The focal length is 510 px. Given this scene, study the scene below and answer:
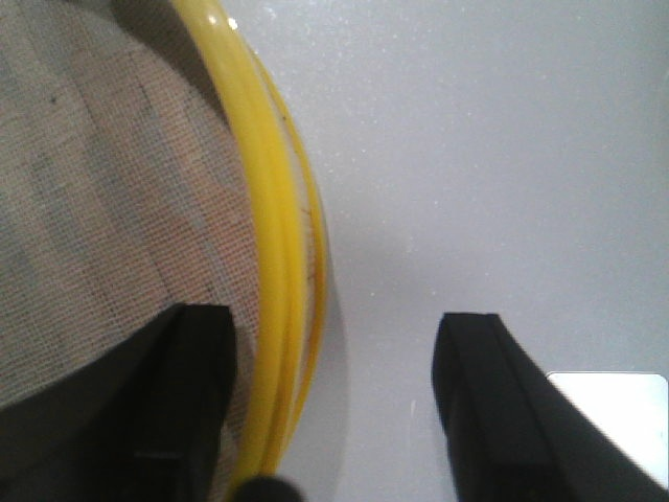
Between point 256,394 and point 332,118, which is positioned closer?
point 256,394

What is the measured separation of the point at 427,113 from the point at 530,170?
0.122 feet

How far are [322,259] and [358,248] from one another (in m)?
0.012

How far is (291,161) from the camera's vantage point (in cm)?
10.5

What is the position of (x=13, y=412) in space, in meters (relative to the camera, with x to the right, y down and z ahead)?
(-0.044, 0.025, 0.071)

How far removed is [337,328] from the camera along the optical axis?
0.538 feet

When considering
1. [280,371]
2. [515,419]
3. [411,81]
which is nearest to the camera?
[515,419]

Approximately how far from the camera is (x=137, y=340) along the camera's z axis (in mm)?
93

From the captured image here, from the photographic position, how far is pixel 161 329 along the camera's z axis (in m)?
0.097

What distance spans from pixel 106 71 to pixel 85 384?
0.320ft

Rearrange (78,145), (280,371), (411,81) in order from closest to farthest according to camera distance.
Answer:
(280,371), (78,145), (411,81)

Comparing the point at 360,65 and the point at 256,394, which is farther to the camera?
the point at 360,65

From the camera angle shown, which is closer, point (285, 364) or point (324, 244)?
point (285, 364)

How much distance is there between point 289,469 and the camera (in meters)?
0.163

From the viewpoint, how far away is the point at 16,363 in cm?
14.3

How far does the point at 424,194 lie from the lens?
0.164 metres

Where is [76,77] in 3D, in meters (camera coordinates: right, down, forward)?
(-0.072, -0.042, 0.145)

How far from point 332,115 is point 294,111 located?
0.013 m

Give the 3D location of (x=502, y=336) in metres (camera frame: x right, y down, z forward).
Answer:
(0.033, 0.021, 0.101)

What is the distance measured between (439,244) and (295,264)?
0.072 metres

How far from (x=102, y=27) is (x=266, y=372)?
0.352 feet

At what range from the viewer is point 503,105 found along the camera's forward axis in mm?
164

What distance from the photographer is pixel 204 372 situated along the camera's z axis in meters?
0.090
